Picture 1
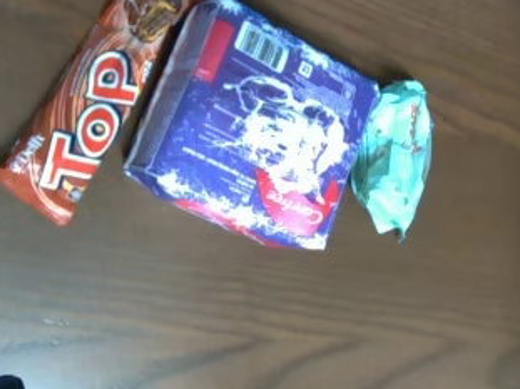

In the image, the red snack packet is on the left.
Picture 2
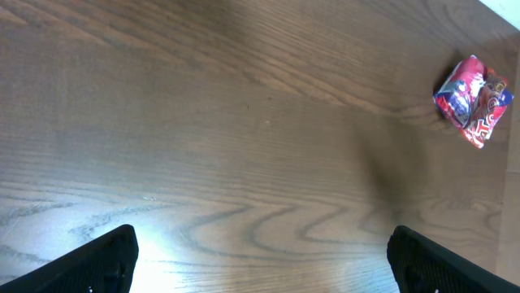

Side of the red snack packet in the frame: right.
